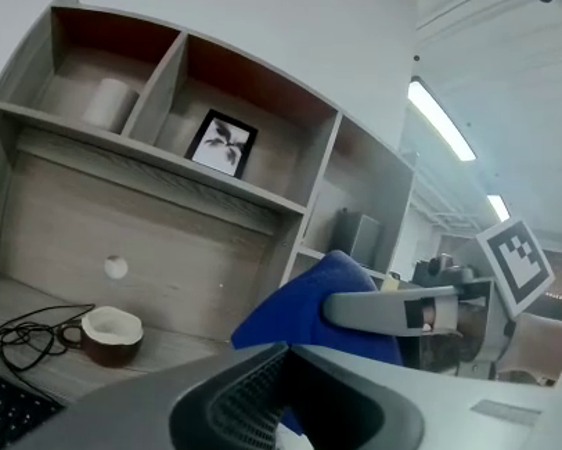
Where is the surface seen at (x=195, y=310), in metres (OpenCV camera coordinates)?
(-0.193, 0.191, 0.426)

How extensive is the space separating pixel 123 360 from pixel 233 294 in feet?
0.852

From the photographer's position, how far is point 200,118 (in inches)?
16.26

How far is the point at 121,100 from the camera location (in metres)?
0.269

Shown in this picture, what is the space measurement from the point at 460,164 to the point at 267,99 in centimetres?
341.7

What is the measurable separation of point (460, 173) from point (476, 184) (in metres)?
0.400

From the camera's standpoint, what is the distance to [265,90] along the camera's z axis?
38.5 cm

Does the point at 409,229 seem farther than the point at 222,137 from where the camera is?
Yes

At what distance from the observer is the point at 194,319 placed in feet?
1.393

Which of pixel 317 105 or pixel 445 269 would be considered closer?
pixel 445 269

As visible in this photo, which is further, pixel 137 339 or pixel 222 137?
pixel 222 137

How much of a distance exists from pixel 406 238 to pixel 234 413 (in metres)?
5.083

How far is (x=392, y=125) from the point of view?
0.645 meters

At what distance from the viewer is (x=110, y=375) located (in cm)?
21.3

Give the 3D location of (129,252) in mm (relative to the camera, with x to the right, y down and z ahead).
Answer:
(-313, 52, 374)

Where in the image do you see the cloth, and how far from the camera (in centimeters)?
[301, 308], 15.7 centimeters

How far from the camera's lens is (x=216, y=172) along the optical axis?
30.1 centimetres

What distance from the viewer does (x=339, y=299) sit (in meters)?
0.151
